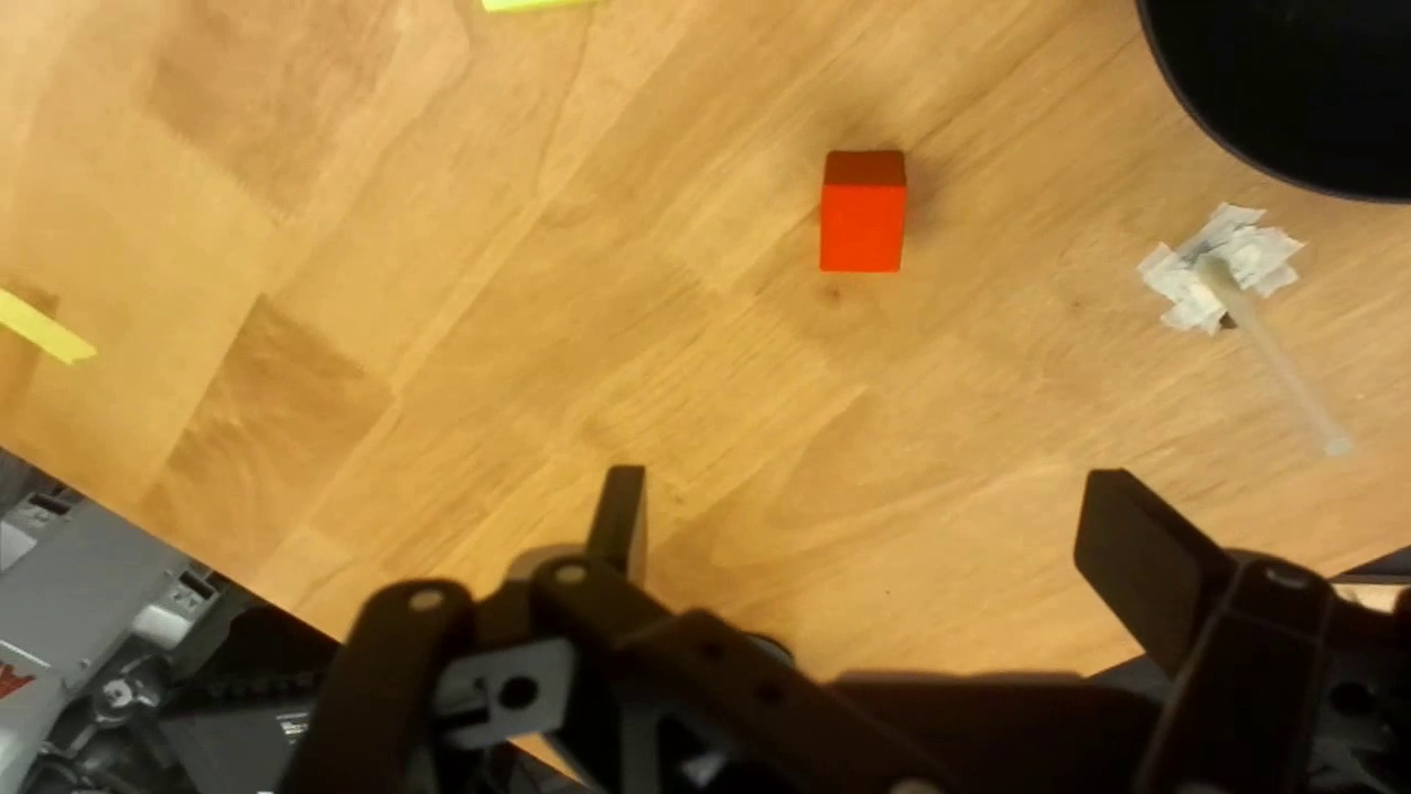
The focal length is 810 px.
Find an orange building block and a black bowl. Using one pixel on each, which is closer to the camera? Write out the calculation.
Orange building block: pixel (864, 174), depth: about 27.8 cm
Black bowl: pixel (1285, 70), depth: about 24.1 cm
Compare the depths: 24.1 < 27.8
Closer: black bowl
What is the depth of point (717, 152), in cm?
30.5
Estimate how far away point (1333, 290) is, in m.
0.297
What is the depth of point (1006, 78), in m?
0.273
